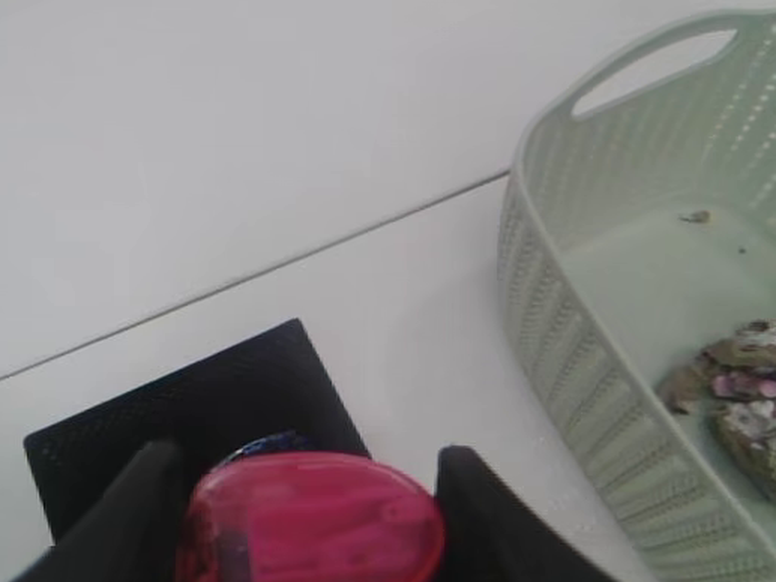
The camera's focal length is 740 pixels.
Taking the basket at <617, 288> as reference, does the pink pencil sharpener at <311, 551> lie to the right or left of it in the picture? Left.
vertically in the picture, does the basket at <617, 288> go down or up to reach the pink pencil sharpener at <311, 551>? Down.
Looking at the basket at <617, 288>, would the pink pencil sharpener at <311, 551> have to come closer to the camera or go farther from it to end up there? Farther.
